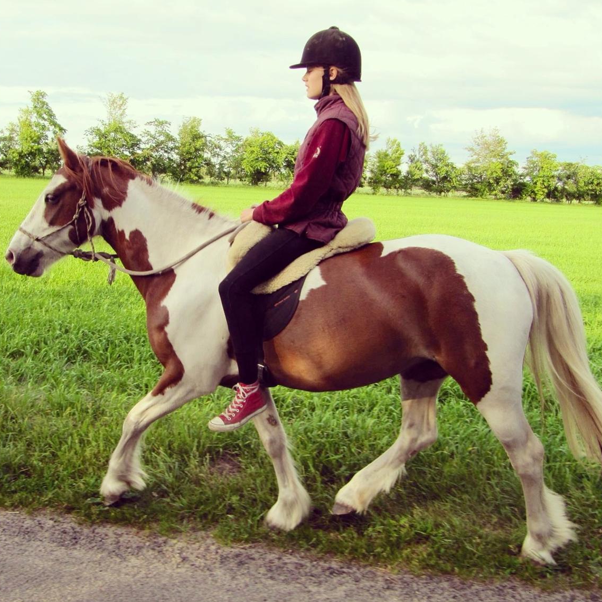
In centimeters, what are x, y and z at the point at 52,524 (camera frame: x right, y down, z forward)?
(-136, 123, 335)

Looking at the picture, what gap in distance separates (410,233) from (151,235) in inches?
840

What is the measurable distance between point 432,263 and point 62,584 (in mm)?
2325

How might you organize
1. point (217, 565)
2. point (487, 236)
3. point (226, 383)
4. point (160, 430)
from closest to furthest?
point (217, 565) < point (226, 383) < point (160, 430) < point (487, 236)

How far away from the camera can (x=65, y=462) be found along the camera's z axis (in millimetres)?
3925

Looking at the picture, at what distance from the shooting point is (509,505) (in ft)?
11.8

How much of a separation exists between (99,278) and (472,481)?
313 inches

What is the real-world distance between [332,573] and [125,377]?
3.00 meters

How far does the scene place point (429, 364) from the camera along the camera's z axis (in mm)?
3558

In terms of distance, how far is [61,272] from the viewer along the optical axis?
34.5ft

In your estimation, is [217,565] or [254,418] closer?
[217,565]

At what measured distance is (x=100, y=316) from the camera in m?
7.03

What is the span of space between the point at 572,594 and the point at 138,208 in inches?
122

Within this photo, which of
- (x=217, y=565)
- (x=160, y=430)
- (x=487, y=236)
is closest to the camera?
(x=217, y=565)

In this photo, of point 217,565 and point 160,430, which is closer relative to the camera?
point 217,565

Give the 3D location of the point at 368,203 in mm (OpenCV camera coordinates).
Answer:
(5373, -7760, 48205)

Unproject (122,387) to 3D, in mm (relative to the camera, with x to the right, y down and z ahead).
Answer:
(-1537, 742, 5244)

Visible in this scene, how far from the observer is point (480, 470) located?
12.7 ft

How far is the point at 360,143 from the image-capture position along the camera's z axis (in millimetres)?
3185

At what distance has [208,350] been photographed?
11.3ft

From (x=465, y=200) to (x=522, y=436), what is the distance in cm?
6929

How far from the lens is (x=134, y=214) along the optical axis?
3738 mm

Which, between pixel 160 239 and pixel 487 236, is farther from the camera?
pixel 487 236
